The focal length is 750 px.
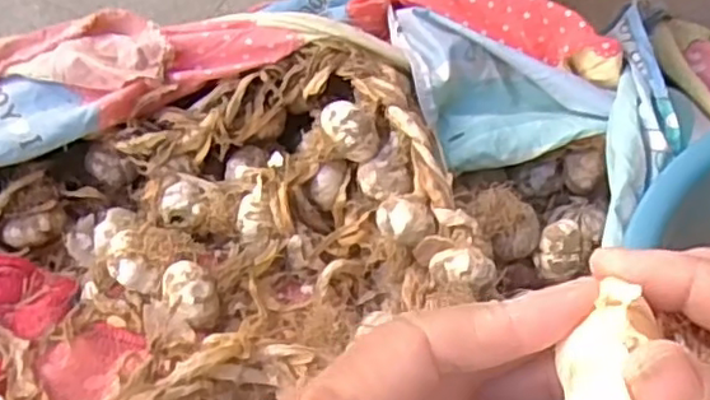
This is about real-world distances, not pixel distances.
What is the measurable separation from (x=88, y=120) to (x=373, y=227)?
26.1 centimetres

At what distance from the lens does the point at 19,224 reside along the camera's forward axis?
656 mm

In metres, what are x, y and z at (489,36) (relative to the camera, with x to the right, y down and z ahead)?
(0.128, -0.156, 0.716)

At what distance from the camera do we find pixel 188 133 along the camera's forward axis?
2.198ft

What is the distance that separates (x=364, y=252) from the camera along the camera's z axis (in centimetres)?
65.0

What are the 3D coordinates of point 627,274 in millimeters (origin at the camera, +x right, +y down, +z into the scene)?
(67, 18, 183)

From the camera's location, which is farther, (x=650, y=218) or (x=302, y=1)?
(x=302, y=1)

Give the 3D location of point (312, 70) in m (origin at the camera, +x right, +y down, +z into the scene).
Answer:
(-0.038, -0.115, 0.672)

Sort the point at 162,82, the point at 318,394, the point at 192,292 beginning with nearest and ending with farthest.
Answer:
the point at 318,394 → the point at 192,292 → the point at 162,82

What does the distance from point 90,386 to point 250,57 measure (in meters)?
0.312

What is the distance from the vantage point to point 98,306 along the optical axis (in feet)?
1.962

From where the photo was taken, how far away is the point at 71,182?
0.703 m

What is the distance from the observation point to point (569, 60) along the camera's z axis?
0.699 m

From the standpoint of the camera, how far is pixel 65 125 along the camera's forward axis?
63.9cm

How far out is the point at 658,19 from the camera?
2.463ft

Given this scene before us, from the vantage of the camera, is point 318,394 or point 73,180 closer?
point 318,394

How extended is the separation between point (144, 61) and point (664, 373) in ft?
1.941

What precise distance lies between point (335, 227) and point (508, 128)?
7.21 inches

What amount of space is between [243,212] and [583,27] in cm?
34.3

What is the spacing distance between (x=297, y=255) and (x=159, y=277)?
4.57 inches

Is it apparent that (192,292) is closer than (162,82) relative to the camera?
Yes

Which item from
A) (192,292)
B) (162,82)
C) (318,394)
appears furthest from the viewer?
(162,82)

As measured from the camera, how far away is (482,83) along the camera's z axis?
0.724 m
